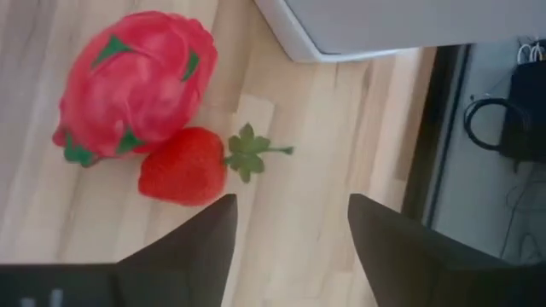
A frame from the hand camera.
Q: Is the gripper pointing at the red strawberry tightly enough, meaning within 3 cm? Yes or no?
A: no
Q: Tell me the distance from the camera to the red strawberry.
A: 12.3 cm from the camera.
